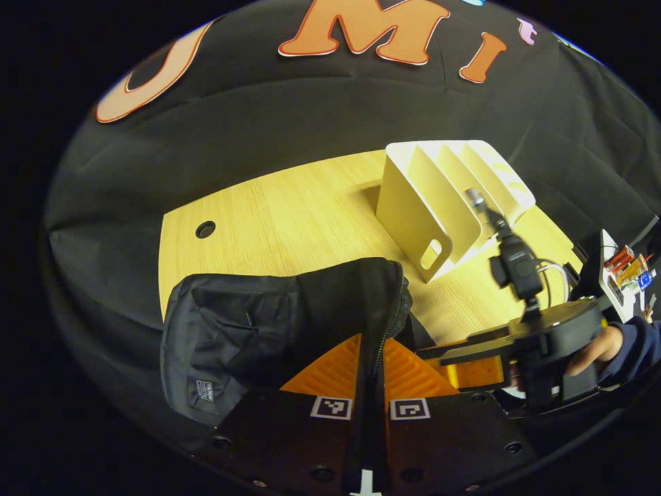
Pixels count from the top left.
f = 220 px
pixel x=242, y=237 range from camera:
18.2 in
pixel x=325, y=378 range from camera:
3.5 in
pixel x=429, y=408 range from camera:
2.1 in
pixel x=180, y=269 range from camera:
16.2 in
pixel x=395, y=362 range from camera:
3.9 in
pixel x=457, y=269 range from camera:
16.3 in
